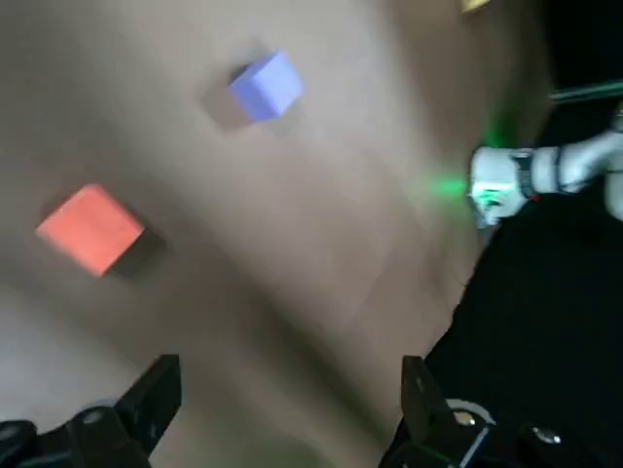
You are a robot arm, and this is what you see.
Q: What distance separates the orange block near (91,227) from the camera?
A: 35.5 centimetres, roughly.
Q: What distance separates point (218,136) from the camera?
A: 50.1 centimetres, roughly.
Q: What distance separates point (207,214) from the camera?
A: 49.9 centimetres, roughly.
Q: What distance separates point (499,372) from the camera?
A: 84.3 centimetres, roughly.
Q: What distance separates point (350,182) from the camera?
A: 68.5 centimetres, roughly.
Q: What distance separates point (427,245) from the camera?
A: 87.9 centimetres, roughly.
